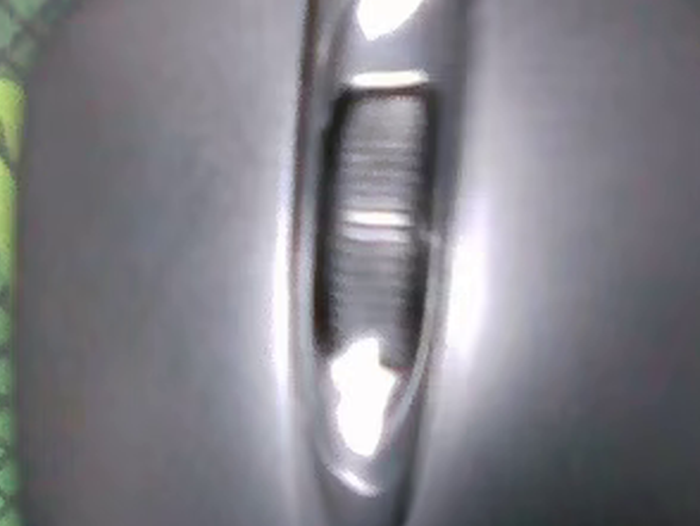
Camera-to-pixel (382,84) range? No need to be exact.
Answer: roughly 10 centimetres
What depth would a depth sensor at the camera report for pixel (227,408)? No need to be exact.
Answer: roughly 9 centimetres
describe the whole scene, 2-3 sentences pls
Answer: A blurry close-up of a grey computer mouse fills most of the frame, with its ridged scroll wheel in a glossy slot down the middle. Bright reflections show on the glossy trim and along the buttons. A strip of green patterned surface is visible along the left edge.
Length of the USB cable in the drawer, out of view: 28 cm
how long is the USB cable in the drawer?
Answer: 28 cm
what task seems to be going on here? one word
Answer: Unclear
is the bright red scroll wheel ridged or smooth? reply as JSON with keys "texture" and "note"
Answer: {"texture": "ridged", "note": "the scroll wheel is grey, not bright red"}
